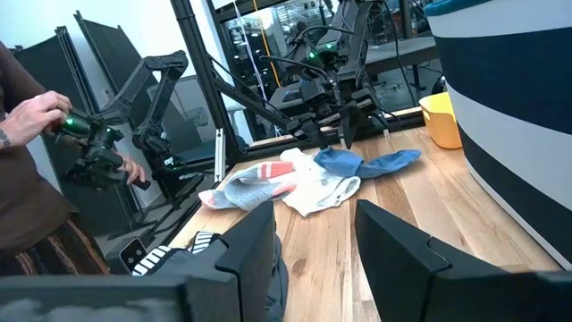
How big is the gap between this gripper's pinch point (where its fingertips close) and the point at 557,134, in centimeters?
17.6

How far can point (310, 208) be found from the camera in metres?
0.470

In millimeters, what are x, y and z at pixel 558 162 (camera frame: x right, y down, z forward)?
(174, 1, 189)

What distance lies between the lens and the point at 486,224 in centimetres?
34.3

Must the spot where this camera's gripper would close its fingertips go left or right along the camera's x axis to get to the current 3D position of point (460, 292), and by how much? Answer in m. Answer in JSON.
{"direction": "right", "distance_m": 0.019}

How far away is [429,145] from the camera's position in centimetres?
59.7

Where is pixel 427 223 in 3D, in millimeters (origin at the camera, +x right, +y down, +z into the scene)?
(176, 80, 376)

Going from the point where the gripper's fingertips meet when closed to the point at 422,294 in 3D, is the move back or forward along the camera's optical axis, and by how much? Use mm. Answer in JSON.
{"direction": "back", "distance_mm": 47}

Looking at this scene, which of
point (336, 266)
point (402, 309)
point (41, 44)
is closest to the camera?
point (402, 309)

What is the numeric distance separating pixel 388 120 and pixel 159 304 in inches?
30.63

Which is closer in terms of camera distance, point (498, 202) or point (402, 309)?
point (402, 309)

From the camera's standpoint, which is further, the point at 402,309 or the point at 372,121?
the point at 372,121

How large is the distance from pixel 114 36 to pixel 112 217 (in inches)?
66.25

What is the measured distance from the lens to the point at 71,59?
2370 mm

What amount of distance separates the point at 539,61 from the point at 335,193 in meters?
0.346

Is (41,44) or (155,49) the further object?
(155,49)

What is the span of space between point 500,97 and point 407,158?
0.305 m

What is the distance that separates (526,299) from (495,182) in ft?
1.157

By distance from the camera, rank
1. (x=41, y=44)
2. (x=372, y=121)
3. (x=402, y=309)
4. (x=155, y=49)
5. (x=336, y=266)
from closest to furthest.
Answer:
1. (x=402, y=309)
2. (x=336, y=266)
3. (x=372, y=121)
4. (x=41, y=44)
5. (x=155, y=49)

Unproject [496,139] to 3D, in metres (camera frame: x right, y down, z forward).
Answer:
(0.194, -0.021, 0.274)

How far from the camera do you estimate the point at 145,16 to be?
2.902 m

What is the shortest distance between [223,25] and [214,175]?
320.0 centimetres

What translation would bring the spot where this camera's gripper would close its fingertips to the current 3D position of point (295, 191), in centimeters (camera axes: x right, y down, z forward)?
(-0.5, 3.5, 41.0)

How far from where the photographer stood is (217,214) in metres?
0.560

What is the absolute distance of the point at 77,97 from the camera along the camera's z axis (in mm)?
2402

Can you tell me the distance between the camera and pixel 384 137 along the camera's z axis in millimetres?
711

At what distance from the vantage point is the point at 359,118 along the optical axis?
0.572 metres
